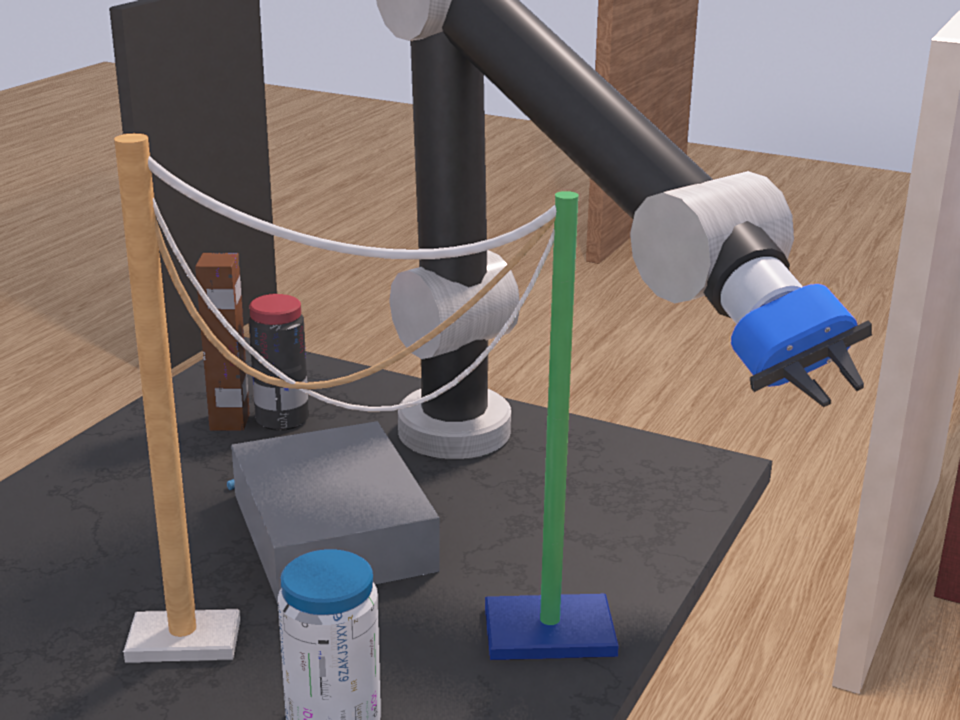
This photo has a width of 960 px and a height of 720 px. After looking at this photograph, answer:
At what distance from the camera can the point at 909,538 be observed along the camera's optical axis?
2740mm

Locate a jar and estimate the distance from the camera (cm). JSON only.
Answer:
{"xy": [329, 637], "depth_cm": 97.9}

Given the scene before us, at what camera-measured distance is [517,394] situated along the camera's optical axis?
3.56 meters

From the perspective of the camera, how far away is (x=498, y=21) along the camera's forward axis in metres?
1.24

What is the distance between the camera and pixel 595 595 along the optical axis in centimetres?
119.5

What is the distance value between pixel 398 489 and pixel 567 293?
1.112 feet

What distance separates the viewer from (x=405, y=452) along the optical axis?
57.57 inches

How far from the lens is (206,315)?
1443 mm

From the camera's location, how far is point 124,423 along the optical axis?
4.979 feet

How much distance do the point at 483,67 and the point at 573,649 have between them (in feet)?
1.79

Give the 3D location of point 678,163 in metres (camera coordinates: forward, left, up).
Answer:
(1.160, -0.175, 0.173)

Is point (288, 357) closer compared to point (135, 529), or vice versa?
point (135, 529)

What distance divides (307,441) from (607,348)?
8.336 feet

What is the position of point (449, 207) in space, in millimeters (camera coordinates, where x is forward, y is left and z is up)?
(1353, 31, 157)

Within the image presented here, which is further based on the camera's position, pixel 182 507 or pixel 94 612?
pixel 94 612

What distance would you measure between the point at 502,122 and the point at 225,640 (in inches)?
203.01

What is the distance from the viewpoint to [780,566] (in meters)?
2.83

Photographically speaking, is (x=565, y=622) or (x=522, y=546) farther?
(x=522, y=546)
